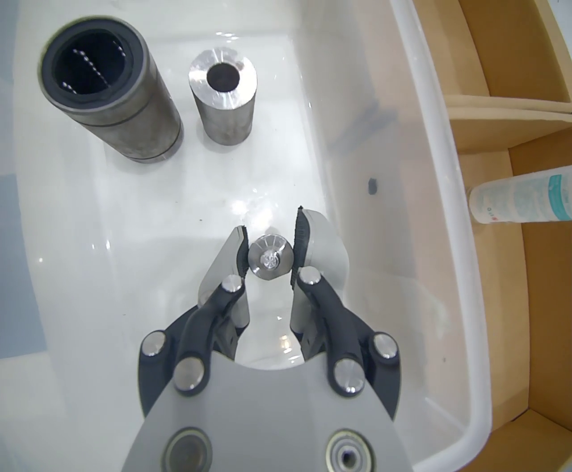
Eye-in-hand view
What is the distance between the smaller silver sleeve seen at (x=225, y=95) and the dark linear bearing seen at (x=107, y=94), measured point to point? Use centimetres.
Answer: About 6 cm apart.
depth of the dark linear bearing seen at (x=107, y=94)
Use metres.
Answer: Depth: 0.09 m.
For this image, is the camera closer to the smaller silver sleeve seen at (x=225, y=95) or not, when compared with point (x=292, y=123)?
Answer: Yes.
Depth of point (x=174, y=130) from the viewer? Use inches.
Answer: Point (x=174, y=130) sits about 6 in away.
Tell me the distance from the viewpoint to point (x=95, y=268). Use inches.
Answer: I'd estimate 6 in.
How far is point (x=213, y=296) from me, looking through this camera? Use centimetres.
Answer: Point (x=213, y=296) sits about 8 cm away.
